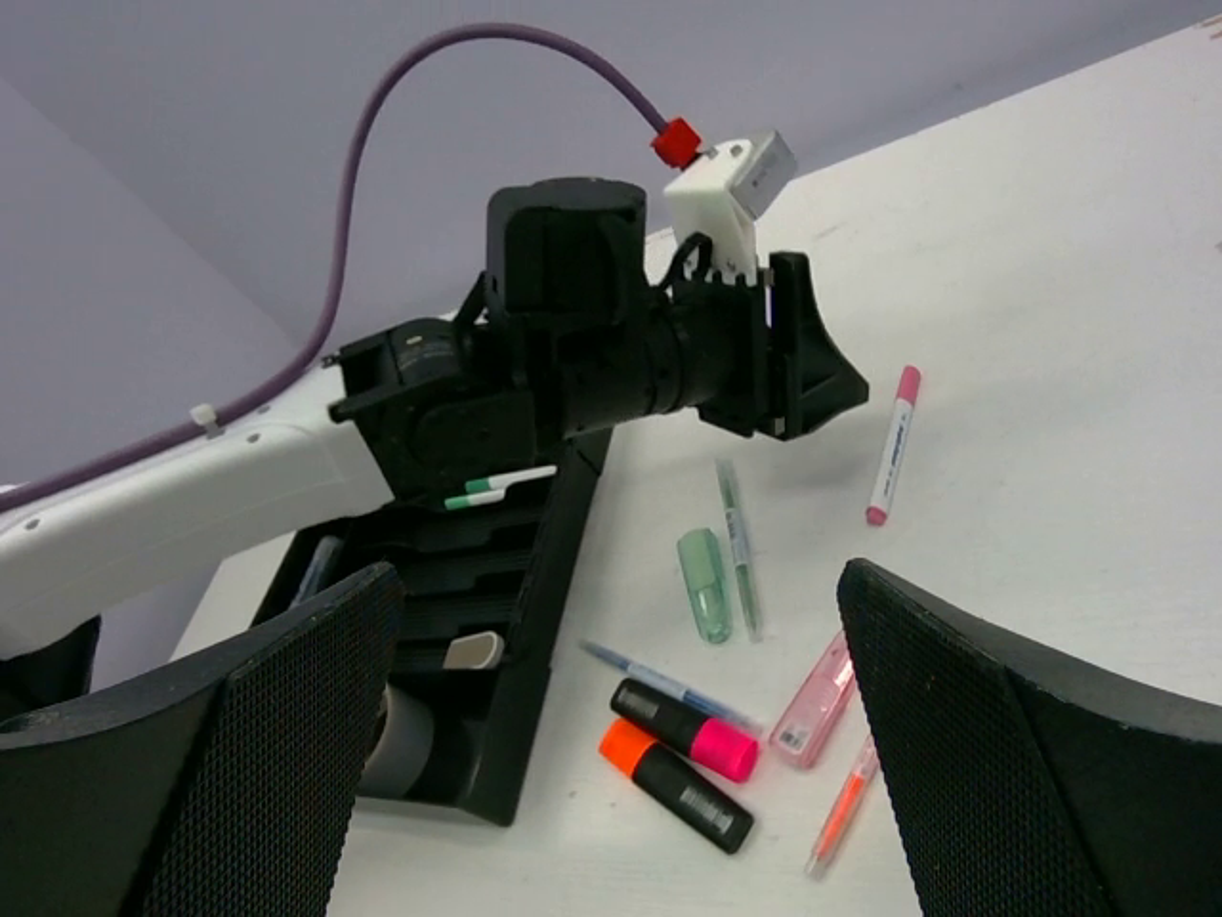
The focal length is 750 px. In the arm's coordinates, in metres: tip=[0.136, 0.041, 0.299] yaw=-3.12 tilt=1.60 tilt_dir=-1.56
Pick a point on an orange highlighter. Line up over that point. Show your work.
Orange highlighter: pixel (673, 788)
Where the gripper would land: (962, 878)
Gap right in the picture ≈ -0.139 m
Gap up in the picture ≈ 0.059 m
Picture right, in the arm's axes = (cos(yaw), sin(yaw)) = (cos(-3.12), sin(-3.12)) = (-1.000, -0.022)
Picture up, in the arm's axes = (-sin(yaw), cos(yaw)) = (0.022, -1.000)
Move = gap right × picture right + gap up × picture up = -0.139 × (-1.000, -0.022) + 0.059 × (0.022, -1.000) = (0.140, -0.056) m
Target = tip + move = (0.136, 0.041) + (0.140, -0.056) = (0.276, -0.015) m
Distance to move = √(0.140² + (-0.056)²) = 0.151 m
Lined up before the move (within 0.02 m)? 0.151 ≥ 0.02, so no
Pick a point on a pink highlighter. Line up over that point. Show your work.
Pink highlighter: pixel (684, 726)
Where the gripper would land: (962, 878)
Gap right in the picture ≈ -0.129 m
Gap up in the picture ≈ 0.092 m
Picture right, in the arm's axes = (cos(yaw), sin(yaw)) = (cos(-3.12), sin(-3.12)) = (-1.000, -0.022)
Picture up, in the arm's axes = (-sin(yaw), cos(yaw)) = (0.022, -1.000)
Move = gap right × picture right + gap up × picture up = -0.129 × (-1.000, -0.022) + 0.092 × (0.022, -1.000) = (0.131, -0.089) m
Target = tip + move = (0.136, 0.041) + (0.131, -0.089) = (0.267, -0.048) m
Distance to move = √(0.131² + (-0.089)²) = 0.158 m
Lined up before the move (within 0.02 m)? 0.158 ≥ 0.02, so no
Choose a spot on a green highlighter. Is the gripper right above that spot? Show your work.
Green highlighter: pixel (705, 585)
Where the gripper would land: (962, 878)
Gap right in the picture ≈ -0.111 m
Gap up in the picture ≈ 0.187 m
Picture right, in the arm's axes = (cos(yaw), sin(yaw)) = (cos(-3.12), sin(-3.12)) = (-1.000, -0.022)
Picture up, in the arm's axes = (-sin(yaw), cos(yaw)) = (0.022, -1.000)
Move = gap right × picture right + gap up × picture up = -0.111 × (-1.000, -0.022) + 0.187 × (0.022, -1.000) = (0.115, -0.185) m
Target = tip + move = (0.136, 0.041) + (0.115, -0.185) = (0.251, -0.144) m
Distance to move = √(0.115² + (-0.185)²) = 0.218 m
Lined up (within 0.02 m)? 0.218 ≥ 0.02, so no
